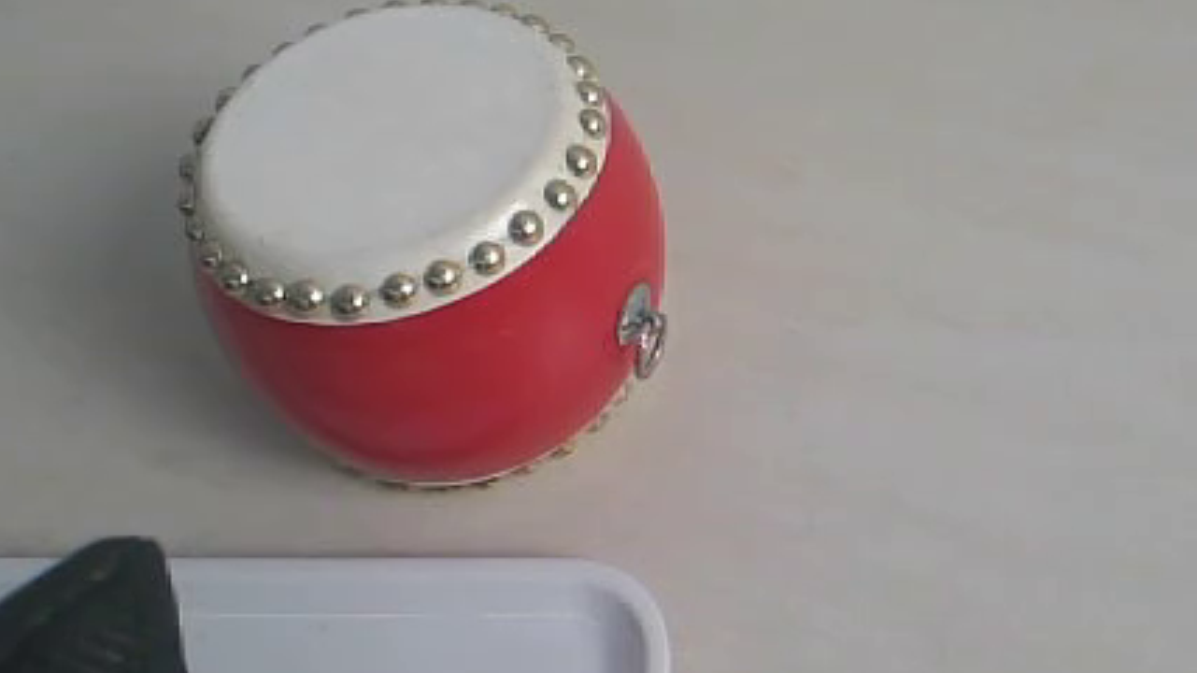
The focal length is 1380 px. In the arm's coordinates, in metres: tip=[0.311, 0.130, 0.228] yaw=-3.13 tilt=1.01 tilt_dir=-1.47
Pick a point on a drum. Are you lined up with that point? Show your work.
Drum: at (421, 217)
Spot straight below the gripper: below the image
Offset right in the image ~ -0.098 m
Offset up in the image ~ 0.179 m
Image right, in the arm's axes = (cos(yaw), sin(yaw)) = (cos(-3.13), sin(-3.13)) = (-1.000, -0.012)
Image up, in the arm's axes = (-sin(yaw), cos(yaw)) = (0.012, -1.000)
Move = offset right * image right + offset up * image up = -0.098 * (-1.000, -0.012) + 0.179 * (0.012, -1.000) = (0.100, -0.178) m
Goal = tip + move = (0.311, 0.130) + (0.100, -0.178) = (0.411, -0.048) m
Distance to move = sqrt(0.100**2 + (-0.178)**2) = 0.204 m
Lined up (within 0.02 m)? 0.204 >= 0.02, so no
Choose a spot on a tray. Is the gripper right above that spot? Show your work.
Tray: at (503, 665)
Spot straight below the gripper: below the image
Offset right in the image ~ -0.093 m
Offset up in the image ~ 0.094 m
Image right, in the arm's axes = (cos(yaw), sin(yaw)) = (cos(-3.13), sin(-3.13)) = (-1.000, -0.012)
Image up, in the arm's axes = (-sin(yaw), cos(yaw)) = (0.012, -1.000)
Move = offset right * image right + offset up * image up = -0.093 * (-1.000, -0.012) + 0.094 * (0.012, -1.000) = (0.094, -0.093) m
Goal = tip + move = (0.311, 0.130) + (0.094, -0.093) = (0.405, 0.037) m
Distance to move = sqrt(0.094**2 + (-0.093)**2) = 0.132 m
Lined up (within 0.02 m)? 0.132 >= 0.02, so no
